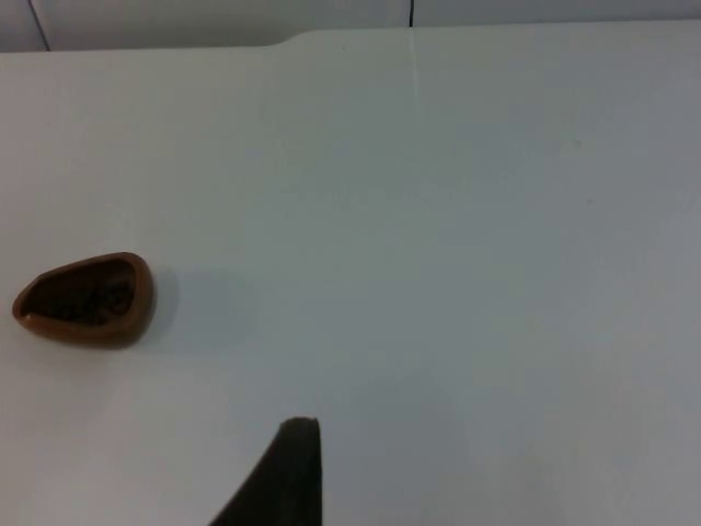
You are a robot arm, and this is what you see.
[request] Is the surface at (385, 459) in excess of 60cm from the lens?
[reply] no
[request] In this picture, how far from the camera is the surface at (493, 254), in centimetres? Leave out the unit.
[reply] 51.8
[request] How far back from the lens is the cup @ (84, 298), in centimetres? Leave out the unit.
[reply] 46.3
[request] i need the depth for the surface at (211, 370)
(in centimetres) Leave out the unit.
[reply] 45.7
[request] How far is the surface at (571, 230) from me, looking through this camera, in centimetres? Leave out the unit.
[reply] 53.2
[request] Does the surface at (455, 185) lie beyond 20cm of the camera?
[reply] yes
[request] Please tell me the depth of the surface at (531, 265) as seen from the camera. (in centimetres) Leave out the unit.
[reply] 50.9
